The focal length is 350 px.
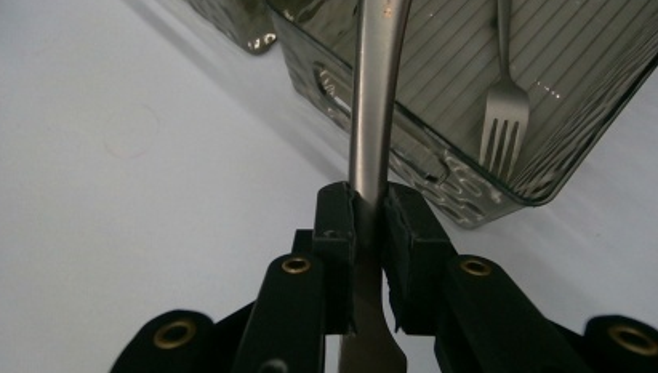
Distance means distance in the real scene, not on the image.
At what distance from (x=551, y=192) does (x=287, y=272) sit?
10.7 centimetres

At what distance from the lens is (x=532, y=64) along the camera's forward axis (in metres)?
0.225

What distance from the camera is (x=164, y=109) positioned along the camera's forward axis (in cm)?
23.7

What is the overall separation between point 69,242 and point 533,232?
281mm

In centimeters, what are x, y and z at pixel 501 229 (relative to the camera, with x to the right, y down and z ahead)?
(9.9, 2.5, 19.9)

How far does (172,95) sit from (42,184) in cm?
10.3

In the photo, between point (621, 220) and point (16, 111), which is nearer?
point (621, 220)

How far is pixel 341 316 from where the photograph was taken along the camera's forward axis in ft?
0.248

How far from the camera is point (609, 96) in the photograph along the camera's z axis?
0.157 metres

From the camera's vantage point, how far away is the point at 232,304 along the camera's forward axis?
0.657 feet

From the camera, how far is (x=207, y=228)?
0.699ft

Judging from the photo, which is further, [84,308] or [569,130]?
[84,308]

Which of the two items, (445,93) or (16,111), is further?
(16,111)

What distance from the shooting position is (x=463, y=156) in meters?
0.138

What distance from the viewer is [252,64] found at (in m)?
0.240

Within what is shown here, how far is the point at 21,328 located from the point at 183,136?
0.147 metres

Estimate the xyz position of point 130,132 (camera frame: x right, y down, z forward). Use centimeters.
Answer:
(-13.4, -3.7, 23.4)
